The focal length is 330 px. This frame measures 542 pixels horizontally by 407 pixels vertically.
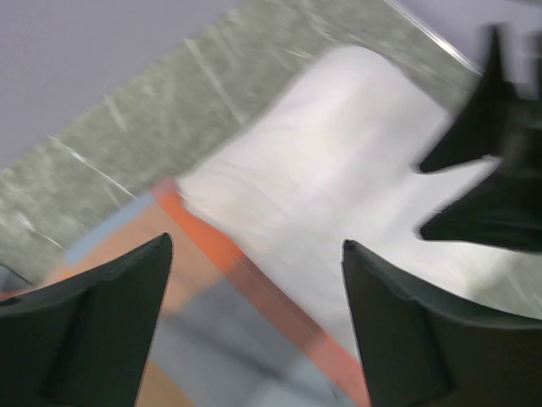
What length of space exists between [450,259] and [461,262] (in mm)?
15

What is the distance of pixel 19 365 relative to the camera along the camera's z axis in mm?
61

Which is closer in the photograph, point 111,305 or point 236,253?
point 111,305

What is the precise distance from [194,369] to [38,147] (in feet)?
1.15

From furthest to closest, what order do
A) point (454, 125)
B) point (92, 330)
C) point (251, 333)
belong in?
point (251, 333) → point (454, 125) → point (92, 330)

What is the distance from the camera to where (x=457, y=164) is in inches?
10.86

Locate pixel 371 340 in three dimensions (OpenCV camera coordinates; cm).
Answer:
(3.3, 4.4, 10.9)

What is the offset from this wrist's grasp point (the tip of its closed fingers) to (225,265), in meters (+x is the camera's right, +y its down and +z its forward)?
(-0.037, 0.041, 0.176)

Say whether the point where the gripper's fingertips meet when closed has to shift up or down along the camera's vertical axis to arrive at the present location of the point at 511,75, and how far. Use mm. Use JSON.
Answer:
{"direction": "up", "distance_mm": 106}

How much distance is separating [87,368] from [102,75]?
0.44m

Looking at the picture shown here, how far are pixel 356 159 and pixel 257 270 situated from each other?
18.8 centimetres

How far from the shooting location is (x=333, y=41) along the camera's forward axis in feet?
1.78

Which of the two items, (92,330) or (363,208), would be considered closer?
(92,330)

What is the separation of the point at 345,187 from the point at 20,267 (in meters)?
0.39

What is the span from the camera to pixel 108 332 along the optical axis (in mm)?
93

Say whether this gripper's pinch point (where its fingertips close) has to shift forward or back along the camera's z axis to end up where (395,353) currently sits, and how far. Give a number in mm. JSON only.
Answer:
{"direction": "back", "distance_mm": 62}

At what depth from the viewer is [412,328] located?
77 mm

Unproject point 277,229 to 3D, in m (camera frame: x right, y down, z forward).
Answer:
(0.008, 0.026, 0.361)

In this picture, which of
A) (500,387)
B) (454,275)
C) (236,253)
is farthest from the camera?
(454,275)

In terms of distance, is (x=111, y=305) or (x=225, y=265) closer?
(x=111, y=305)

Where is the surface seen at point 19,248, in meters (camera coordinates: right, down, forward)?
(-0.296, 0.051, 0.388)

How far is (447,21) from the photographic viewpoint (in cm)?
59.9

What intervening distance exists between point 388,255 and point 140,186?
0.32 meters

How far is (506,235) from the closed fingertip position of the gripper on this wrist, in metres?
0.17

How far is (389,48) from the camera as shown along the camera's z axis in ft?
1.82

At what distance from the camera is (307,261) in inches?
13.79

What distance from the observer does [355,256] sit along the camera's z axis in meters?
0.13
